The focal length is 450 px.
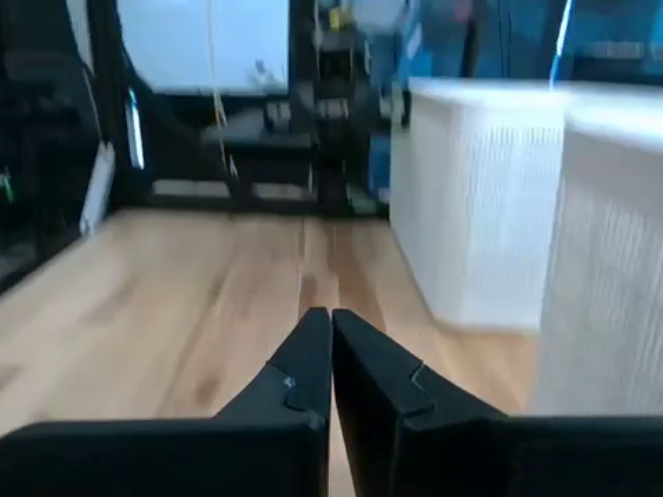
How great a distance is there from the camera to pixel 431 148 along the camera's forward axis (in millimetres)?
446

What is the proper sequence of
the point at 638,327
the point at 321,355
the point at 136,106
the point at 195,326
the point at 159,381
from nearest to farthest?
the point at 321,355, the point at 638,327, the point at 159,381, the point at 195,326, the point at 136,106

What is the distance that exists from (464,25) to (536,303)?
3.044ft

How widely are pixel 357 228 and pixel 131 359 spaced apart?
43.7 centimetres

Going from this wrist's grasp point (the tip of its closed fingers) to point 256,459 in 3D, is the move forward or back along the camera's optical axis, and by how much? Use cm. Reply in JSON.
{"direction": "back", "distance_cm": 7.4}

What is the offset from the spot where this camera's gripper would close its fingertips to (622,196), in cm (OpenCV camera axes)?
(10.2, -3.8, 6.0)

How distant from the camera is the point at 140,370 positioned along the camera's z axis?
0.365 meters

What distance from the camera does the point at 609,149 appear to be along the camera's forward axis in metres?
0.175

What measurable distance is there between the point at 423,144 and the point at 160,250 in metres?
0.370

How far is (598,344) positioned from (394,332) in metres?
0.269

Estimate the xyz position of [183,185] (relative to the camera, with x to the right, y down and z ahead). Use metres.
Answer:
(-0.269, -0.113, 0.794)

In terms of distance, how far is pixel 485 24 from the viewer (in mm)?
1133

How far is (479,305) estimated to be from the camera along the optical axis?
0.443 meters

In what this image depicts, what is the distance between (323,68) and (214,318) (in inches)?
13.68

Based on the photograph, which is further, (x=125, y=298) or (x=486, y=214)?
(x=125, y=298)

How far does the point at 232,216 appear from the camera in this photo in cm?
75.9

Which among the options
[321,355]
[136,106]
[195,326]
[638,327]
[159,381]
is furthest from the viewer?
[136,106]

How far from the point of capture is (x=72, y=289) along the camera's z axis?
487 mm

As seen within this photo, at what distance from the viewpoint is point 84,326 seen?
41.8 centimetres

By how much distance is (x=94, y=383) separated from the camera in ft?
1.134

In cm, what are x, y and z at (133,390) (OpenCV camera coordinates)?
(-15.6, 11.2, 34.1)

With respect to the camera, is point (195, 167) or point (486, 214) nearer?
point (486, 214)

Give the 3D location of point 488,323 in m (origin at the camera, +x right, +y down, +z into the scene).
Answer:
(0.152, 0.074, 0.453)

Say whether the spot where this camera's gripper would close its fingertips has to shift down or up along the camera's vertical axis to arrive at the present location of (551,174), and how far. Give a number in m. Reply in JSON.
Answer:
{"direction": "up", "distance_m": 0.080}

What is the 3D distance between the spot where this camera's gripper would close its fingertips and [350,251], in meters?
0.529

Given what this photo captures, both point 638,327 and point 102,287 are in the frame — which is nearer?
point 638,327

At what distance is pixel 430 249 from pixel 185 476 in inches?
17.61
